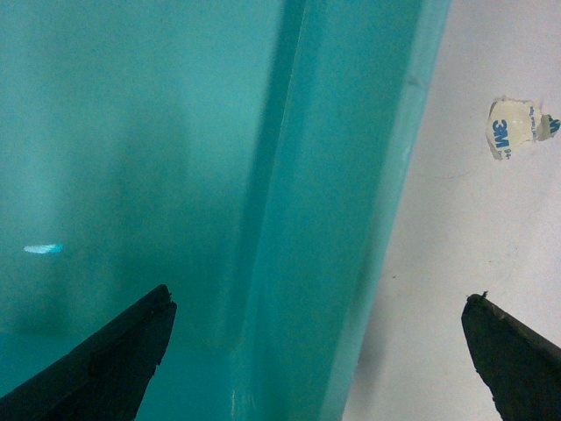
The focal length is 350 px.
Measured along the approach axis, the fingertips are short of the small paper scrap located at column 517, row 122 by 83 millimetres.
Seen from the wrist camera, the small paper scrap located at column 517, row 122 is offset from the fingertips by 93 millimetres to the right.
